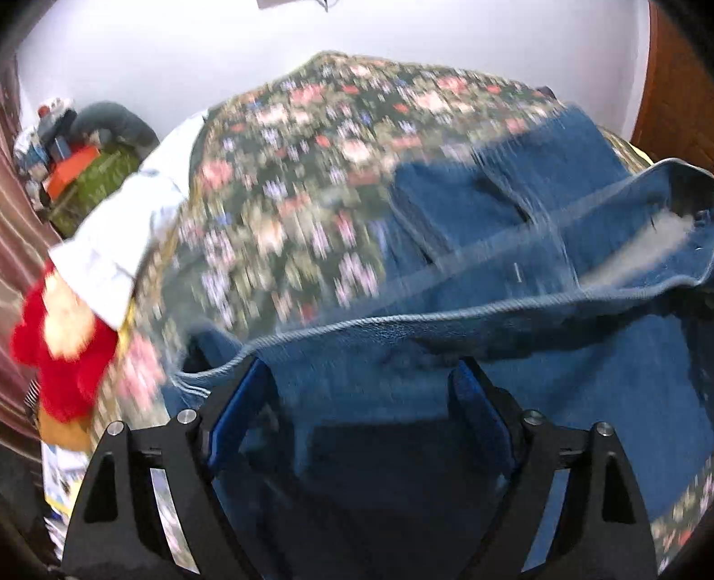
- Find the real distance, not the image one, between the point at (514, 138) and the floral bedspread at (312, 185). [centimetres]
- Around 21.9 centimetres.
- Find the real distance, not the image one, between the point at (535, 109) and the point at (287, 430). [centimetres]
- Around 45.5 centimetres.
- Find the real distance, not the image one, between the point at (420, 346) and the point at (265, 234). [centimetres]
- Around 16.7 centimetres.
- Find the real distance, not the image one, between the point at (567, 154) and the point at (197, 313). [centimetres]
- Around 30.1 centimetres.
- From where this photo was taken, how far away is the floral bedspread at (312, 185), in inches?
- I'd say 11.7 inches.
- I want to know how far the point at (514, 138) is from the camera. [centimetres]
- It's roughly 14.2 centimetres from the lens.
